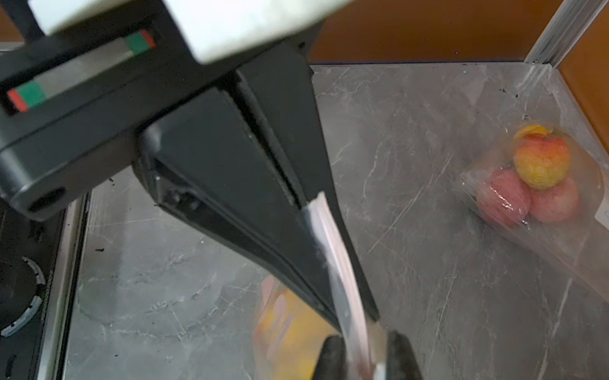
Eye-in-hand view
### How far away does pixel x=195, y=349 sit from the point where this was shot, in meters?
Roughly 0.447 m.

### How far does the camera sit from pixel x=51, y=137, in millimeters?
It's about 95 mm away.

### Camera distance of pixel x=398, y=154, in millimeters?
I'd estimate 562 mm.

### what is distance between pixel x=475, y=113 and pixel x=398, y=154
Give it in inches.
That's roughly 6.1 in.

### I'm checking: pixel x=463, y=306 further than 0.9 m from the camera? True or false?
False.

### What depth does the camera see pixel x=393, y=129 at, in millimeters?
The depth is 581 mm.

